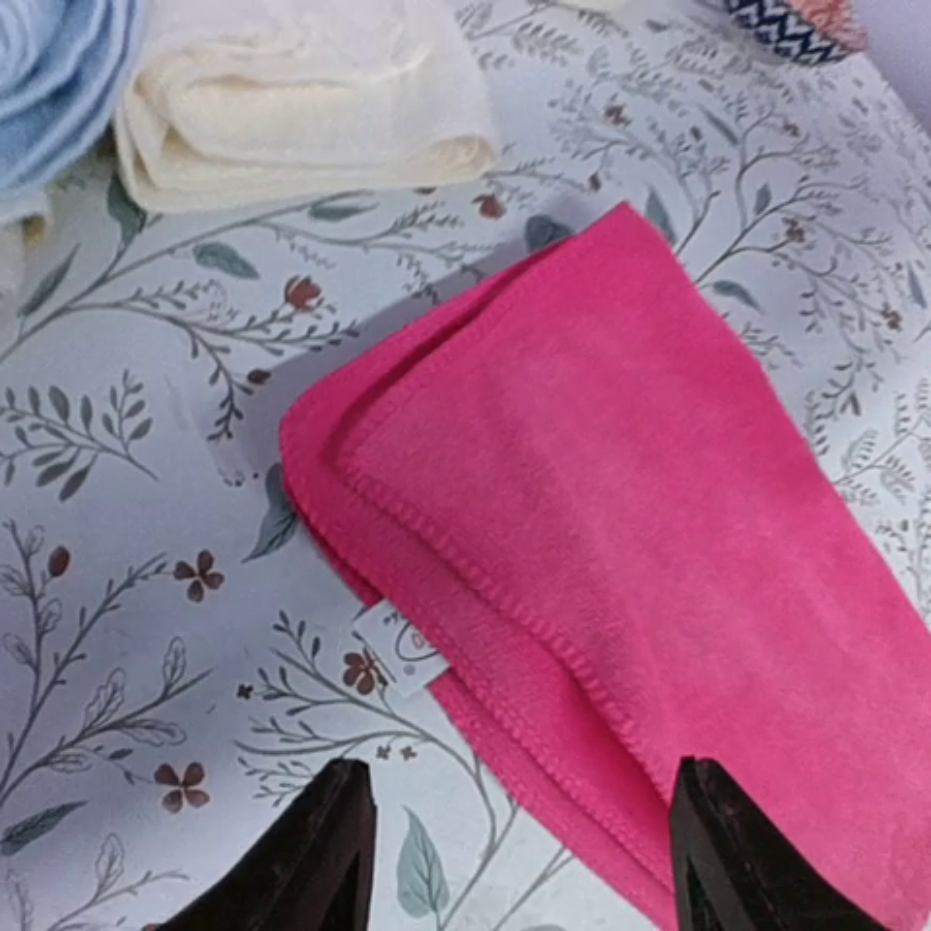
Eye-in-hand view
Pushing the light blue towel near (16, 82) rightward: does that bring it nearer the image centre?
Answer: Yes.
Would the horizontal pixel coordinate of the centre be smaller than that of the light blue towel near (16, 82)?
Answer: No.
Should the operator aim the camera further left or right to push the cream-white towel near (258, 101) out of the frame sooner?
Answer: Right.
